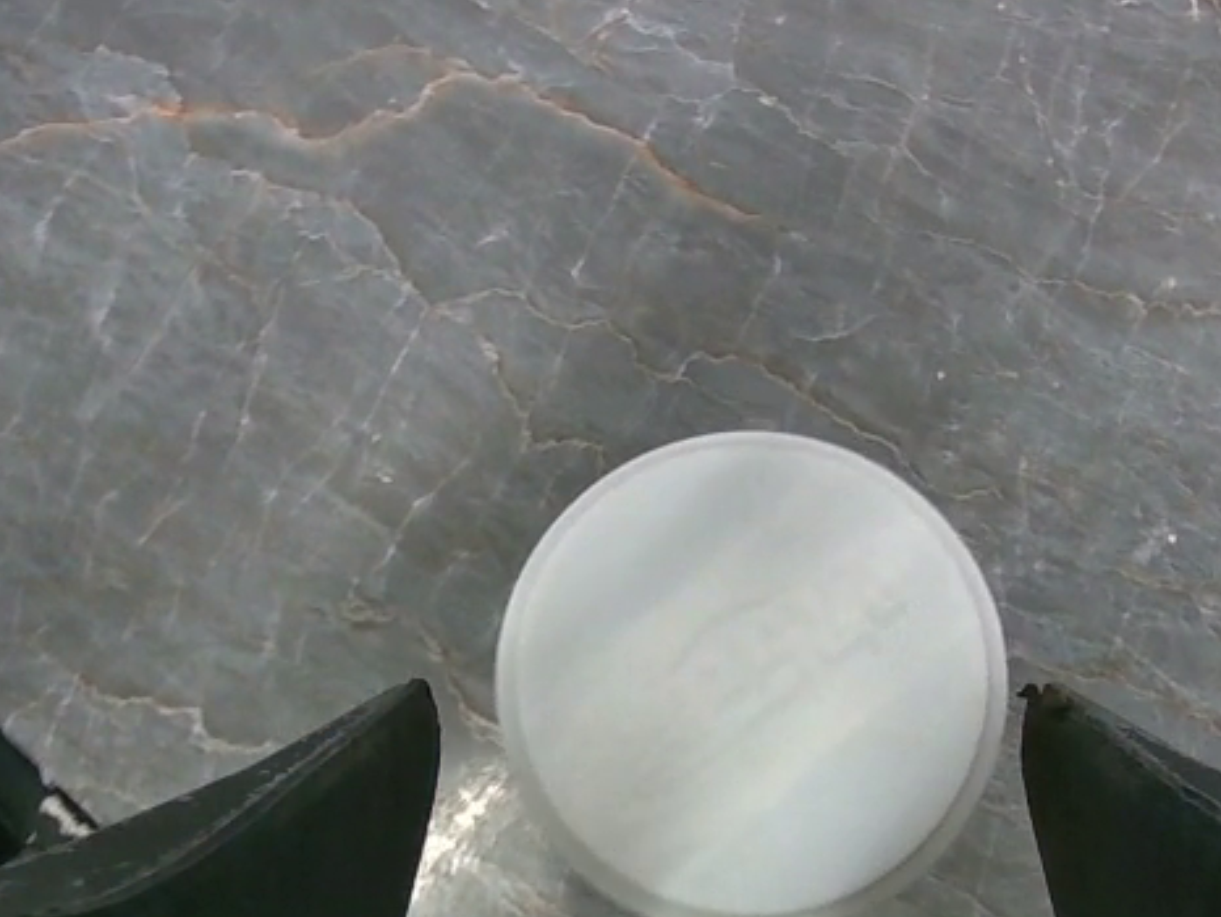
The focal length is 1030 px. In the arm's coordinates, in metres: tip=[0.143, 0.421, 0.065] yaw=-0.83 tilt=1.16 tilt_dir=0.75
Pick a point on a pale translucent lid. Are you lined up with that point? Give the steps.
Pale translucent lid: at (753, 666)
Going straight down, the gripper lands at: (726, 718)
Gap right in the picture ≈ 0.004 m
Gap up in the picture ≈ 0.003 m
Picture right, in the arm's axes = (cos(yaw), sin(yaw)) = (cos(-0.83), sin(-0.83)) = (0.675, -0.738)
Picture up, in the arm's axes = (-sin(yaw), cos(yaw)) = (0.738, 0.675)
Move = gap right × picture right + gap up × picture up = 0.004 × (0.675, -0.738) + 0.003 × (0.738, 0.675) = (0.005, -0.001) m
Goal = tip + move = (0.143, 0.421) + (0.005, -0.001) = (0.148, 0.420) m
Distance to move = √(0.005² + (-0.001)²) = 0.005 m
Lined up (within 0.02 m)? 0.005 < 0.02, so yes
